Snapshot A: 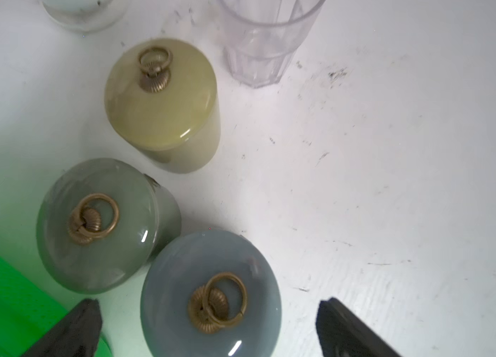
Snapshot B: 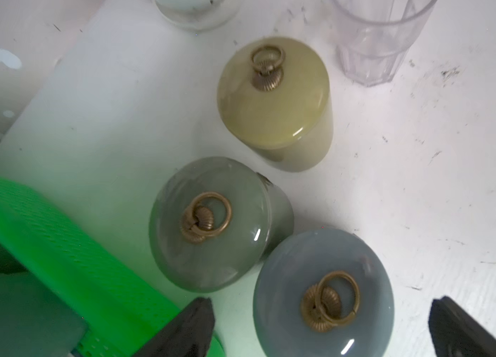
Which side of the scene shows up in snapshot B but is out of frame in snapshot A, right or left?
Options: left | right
left
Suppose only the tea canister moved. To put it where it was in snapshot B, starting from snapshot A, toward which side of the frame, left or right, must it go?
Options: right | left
right
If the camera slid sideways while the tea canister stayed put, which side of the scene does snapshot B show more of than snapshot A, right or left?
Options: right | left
left
